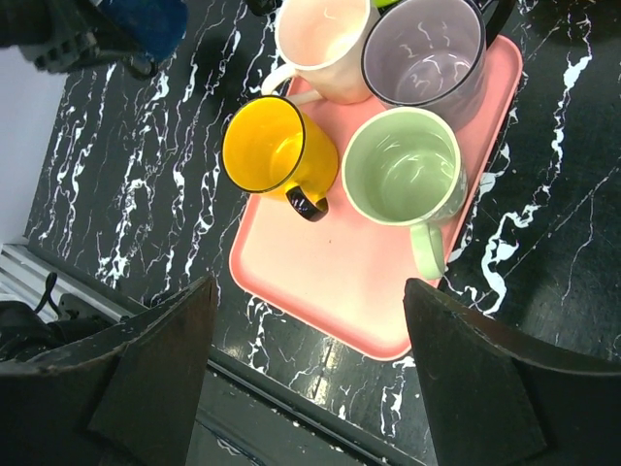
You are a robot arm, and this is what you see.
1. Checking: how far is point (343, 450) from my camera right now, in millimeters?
Roughly 363 mm from the viewpoint.
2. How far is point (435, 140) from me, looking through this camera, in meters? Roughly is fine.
Point (435, 140) sits about 0.31 m away.
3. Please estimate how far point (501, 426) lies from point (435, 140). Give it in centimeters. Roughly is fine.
Approximately 27 cm.
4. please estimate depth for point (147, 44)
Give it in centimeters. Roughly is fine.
43 cm.
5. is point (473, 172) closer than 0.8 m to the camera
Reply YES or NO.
YES
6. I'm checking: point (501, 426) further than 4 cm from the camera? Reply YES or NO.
YES
